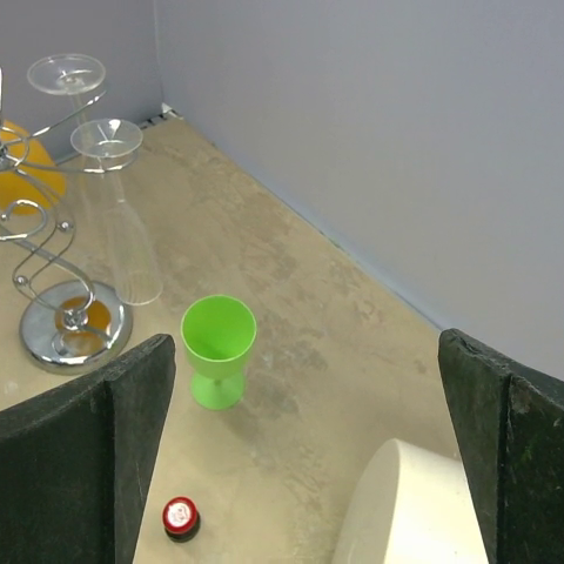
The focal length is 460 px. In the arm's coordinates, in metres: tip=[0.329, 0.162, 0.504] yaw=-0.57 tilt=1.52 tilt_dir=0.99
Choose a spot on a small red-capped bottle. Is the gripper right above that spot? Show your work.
Small red-capped bottle: at (180, 516)
Going straight down, the gripper lands at: (235, 542)
Error right in the picture ≈ -0.063 m
Error up in the picture ≈ 0.014 m
Picture right, in the arm's axes = (cos(yaw), sin(yaw)) = (cos(-0.57), sin(-0.57)) = (0.842, -0.540)
Picture up, in the arm's axes = (-sin(yaw), cos(yaw)) = (0.540, 0.842)
Move = error right × picture right + error up × picture up = -0.063 × (0.842, -0.540) + 0.014 × (0.540, 0.842) = (-0.045, 0.046) m
Target = tip + move = (0.329, 0.162) + (-0.045, 0.046) = (0.284, 0.208) m
Distance to move = √((-0.045)² + 0.046²) = 0.064 m
Lined up (within 0.02 m)? 0.064 ≥ 0.02, so no
